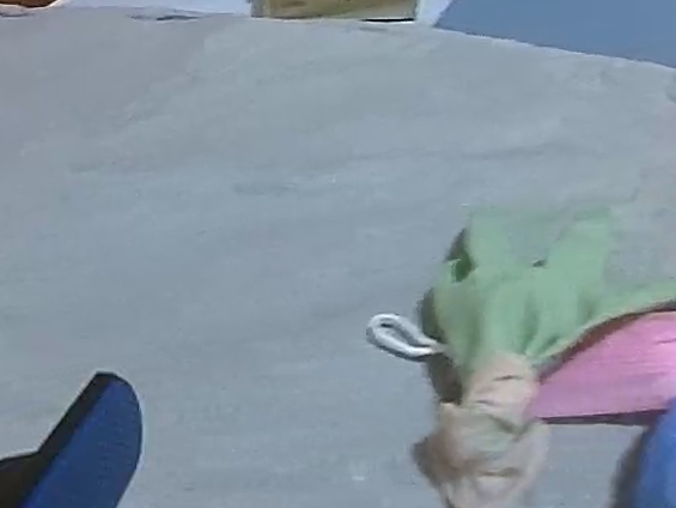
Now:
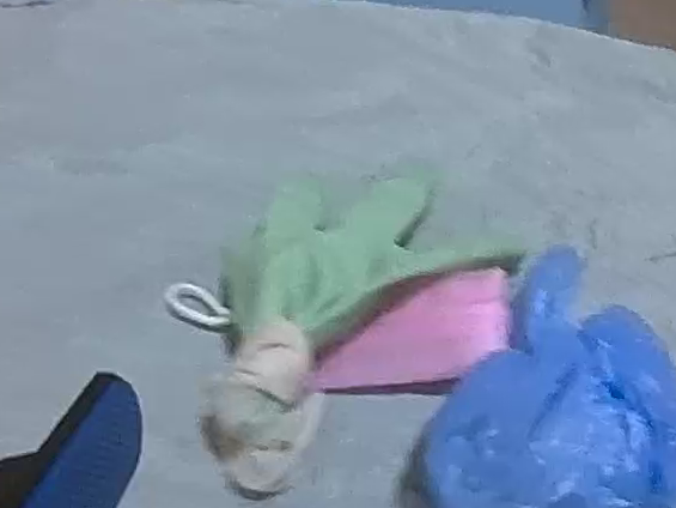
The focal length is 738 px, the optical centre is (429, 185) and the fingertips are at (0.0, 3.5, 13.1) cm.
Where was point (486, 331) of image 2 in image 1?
out of view
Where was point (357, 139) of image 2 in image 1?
[524, 176]
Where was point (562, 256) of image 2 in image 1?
out of view
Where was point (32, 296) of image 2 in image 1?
[216, 318]
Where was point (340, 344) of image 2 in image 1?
[549, 376]
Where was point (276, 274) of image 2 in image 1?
[498, 310]
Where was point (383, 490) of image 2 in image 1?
out of view
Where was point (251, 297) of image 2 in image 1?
[474, 331]
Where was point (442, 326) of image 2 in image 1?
[638, 362]
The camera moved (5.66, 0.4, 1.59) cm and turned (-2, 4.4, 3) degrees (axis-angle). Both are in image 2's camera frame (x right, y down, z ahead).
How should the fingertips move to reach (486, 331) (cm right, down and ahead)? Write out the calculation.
Same point in image 1: out of view, so can't triangulate
Depth ≈ 24.6 cm
Right of the camera = (x - centre x) × depth / focal length = (486 - 429) × 24.6 / 738 = 1.9 cm
Down from the camera = (y - centre y) × depth / focal length = (331 - 185) × 24.6 / 738 = 4.9 cm
Offset = (right, down, depth) - fingertips = (1.9, 4.9, 24.6) - (0.0, 3.5, 13.1) = (1.9, 1.4, 11.5) cm
Would closing now pinch that exact spot? no
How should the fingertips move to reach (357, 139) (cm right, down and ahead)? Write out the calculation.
Same point in image 1: (524, 176)
Lens distortion: small
Corrected for the turn = (524, 176) rotated by (2, -4.4, -3) degrees = (466, 147)
Shift in x = 466 - 357 = 109 px
Pixels from centre = 466 - 429 = 37 px
Depth = (focal length × move right - pixels from centre × move ahead) / shift = (738 × 5.66 - 37 × 1.59) / 109 = (4177.08 - 58.83) / 109 = 4118.25 / 109 = 37.8 cm
Right of the camera = (x - centre x) × depth / focal length = (357 - 429) × 37.8 / 738 = -3.7 cm
Down from the camera = (y - centre y) × depth / focal length = (139 - 185) × 37.8 / 738 = -2.4 cm
Offset = (right, down, depth) - fingertips = (-3.7, -2.4, 37.8) - (0.0, 3.5, 13.1) = (-3.7, -5.9, 24.7) cm
Would closing now pinch that exact spot? no
